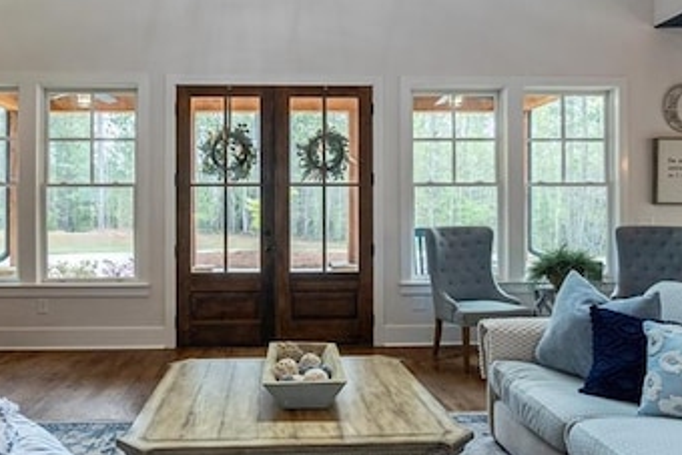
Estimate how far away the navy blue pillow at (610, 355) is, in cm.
265.8
